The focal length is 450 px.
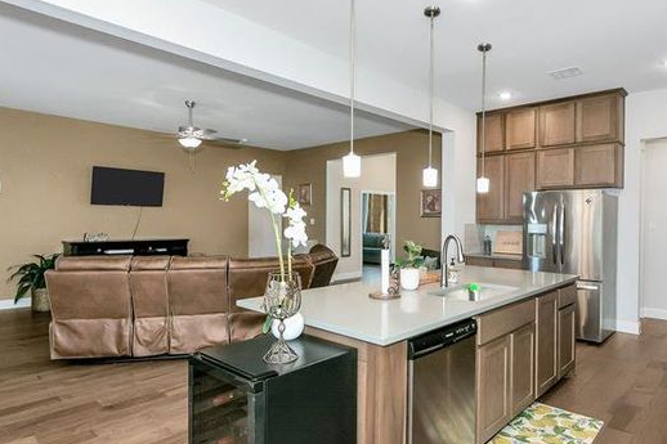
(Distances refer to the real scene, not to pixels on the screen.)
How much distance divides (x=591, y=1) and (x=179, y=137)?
191 inches

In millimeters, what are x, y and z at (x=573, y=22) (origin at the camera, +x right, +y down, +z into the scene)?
(1871, -1530, 3300)

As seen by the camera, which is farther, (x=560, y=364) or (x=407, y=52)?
(x=407, y=52)

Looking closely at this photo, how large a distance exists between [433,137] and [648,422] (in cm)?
480

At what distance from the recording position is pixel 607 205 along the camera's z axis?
4612 mm

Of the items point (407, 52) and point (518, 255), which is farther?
point (518, 255)

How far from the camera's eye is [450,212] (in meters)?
5.67

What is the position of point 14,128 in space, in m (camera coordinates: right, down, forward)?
(-4.41, -1.29, 7.09)

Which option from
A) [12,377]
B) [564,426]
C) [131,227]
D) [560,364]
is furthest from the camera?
[131,227]

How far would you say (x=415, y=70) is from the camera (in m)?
4.50

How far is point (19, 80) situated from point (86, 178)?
7.26 feet

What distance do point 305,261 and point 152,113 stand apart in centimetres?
388

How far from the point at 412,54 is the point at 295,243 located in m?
2.98

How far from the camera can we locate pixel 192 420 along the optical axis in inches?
70.6

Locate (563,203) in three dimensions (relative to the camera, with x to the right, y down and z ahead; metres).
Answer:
(2.62, -0.19, 4.74)

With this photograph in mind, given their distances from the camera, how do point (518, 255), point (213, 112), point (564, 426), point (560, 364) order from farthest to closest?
point (213, 112) > point (518, 255) > point (560, 364) > point (564, 426)

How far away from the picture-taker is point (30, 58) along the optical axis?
16.0ft

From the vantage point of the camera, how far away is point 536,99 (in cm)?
527

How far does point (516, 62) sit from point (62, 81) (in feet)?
16.3

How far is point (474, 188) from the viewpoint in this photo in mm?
6009

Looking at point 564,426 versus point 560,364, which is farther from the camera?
point 560,364

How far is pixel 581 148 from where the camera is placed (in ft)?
16.5

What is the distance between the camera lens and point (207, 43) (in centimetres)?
342
